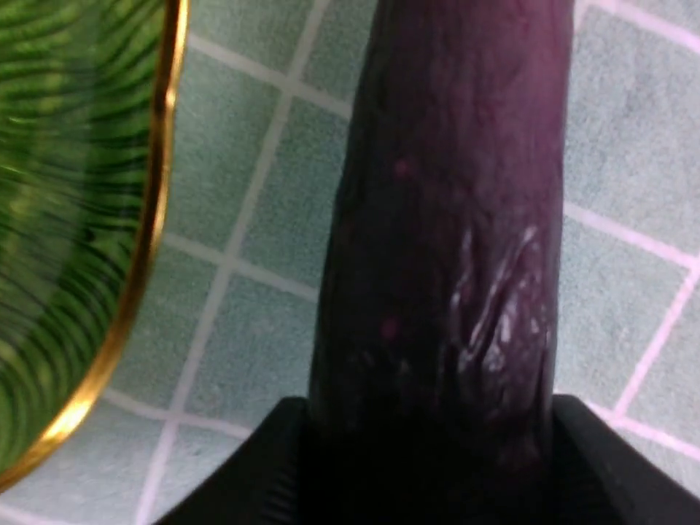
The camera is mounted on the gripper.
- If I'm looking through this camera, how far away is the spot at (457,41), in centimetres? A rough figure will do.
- 9 cm or so.
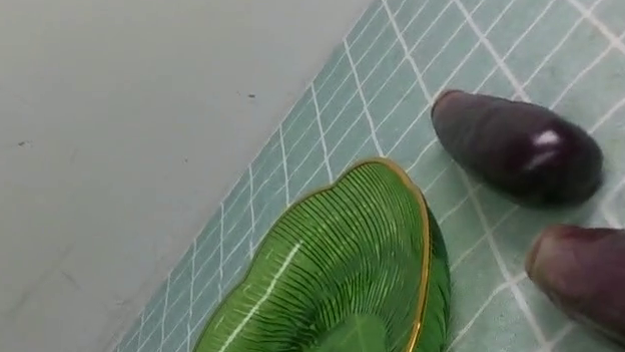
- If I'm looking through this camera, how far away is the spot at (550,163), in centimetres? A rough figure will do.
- 36 cm or so.
